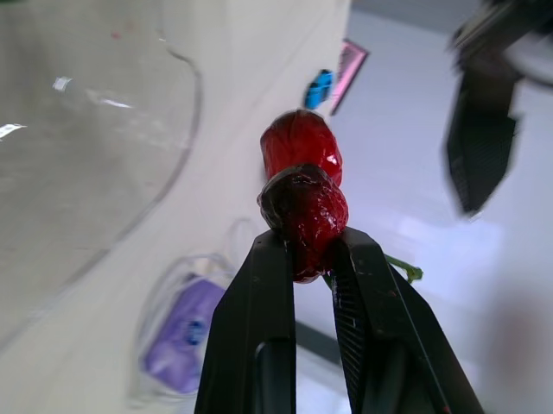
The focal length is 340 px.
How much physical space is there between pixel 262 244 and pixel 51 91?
0.141m

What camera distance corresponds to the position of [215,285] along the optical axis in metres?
0.401

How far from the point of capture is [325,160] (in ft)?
0.347

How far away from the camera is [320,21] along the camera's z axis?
49.0 centimetres

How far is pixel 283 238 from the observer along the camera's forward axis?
85mm

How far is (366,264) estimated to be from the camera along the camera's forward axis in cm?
7.2

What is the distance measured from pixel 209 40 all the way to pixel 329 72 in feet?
1.332

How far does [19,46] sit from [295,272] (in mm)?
148

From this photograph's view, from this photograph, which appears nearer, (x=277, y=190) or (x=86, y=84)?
(x=277, y=190)

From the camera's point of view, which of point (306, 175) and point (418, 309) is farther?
point (306, 175)

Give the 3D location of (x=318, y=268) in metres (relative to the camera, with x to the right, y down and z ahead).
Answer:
(0.011, 0.015, 0.086)

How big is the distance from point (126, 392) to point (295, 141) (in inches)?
14.17

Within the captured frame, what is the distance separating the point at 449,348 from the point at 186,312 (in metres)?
0.357

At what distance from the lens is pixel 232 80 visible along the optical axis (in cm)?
31.4

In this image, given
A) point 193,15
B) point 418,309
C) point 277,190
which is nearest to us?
point 418,309

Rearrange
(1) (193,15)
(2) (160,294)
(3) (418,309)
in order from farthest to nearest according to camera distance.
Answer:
(2) (160,294), (1) (193,15), (3) (418,309)

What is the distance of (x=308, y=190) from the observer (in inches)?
3.33

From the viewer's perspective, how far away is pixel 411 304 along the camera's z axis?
0.212ft

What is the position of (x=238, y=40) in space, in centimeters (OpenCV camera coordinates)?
(-3.3, -14.6, 29.4)

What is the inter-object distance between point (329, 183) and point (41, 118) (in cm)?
14.6

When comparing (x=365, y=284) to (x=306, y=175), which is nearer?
(x=365, y=284)

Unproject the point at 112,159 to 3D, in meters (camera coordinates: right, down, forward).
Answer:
(-0.102, -0.031, 0.211)

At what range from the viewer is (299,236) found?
83mm
